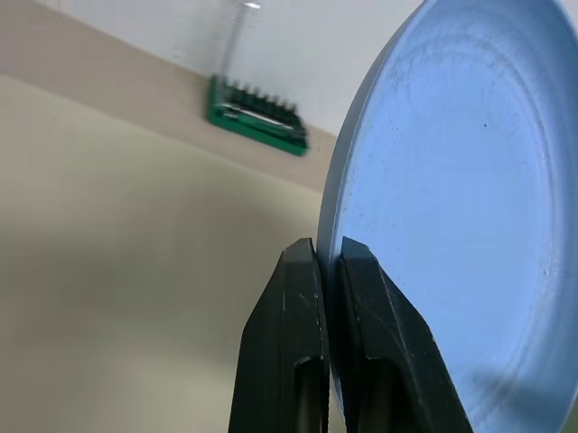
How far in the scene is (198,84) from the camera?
0.516 metres

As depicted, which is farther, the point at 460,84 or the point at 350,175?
the point at 460,84

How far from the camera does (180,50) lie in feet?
1.578

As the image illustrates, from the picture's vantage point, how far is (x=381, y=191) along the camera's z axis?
120mm

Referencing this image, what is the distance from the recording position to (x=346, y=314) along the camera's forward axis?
0.232 feet

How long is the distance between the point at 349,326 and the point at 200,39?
500mm

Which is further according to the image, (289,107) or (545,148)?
(289,107)

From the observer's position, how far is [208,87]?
52.0 cm

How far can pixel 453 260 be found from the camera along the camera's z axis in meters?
0.145

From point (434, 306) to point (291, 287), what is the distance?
90 mm

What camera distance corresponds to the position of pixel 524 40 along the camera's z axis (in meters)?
0.155

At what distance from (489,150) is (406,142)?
5.8 cm

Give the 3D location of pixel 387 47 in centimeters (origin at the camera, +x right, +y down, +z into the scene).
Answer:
(2.6, -4.6, 9.4)

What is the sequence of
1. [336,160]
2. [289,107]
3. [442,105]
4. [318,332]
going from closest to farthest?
[318,332]
[336,160]
[442,105]
[289,107]

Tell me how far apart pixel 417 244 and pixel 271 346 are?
0.283 ft

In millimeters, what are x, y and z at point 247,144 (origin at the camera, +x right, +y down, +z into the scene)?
(-55, -96, 469)

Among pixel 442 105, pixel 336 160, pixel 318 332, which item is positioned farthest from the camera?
pixel 442 105

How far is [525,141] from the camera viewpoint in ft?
0.572

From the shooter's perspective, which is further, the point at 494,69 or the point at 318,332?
the point at 494,69

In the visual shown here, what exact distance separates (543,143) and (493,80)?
0.056 m

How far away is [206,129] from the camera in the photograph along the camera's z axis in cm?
44.7

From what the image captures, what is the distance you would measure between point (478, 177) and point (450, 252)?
3.7 cm

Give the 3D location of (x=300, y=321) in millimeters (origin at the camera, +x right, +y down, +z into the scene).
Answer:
(2, 19, 65)
